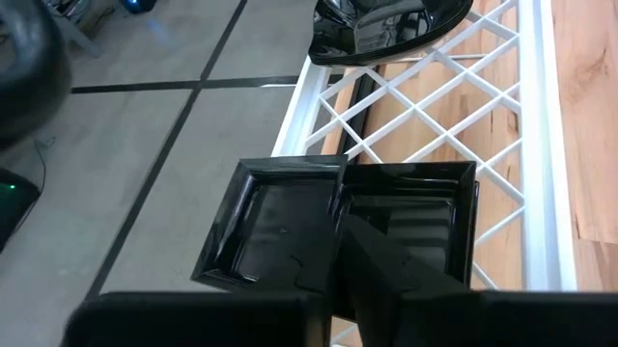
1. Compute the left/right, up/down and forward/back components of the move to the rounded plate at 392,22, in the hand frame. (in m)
0.036 m right, 0.078 m up and 0.100 m forward.
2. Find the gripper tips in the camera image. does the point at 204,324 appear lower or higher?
Lower.
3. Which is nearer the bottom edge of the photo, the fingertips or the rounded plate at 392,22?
The fingertips.
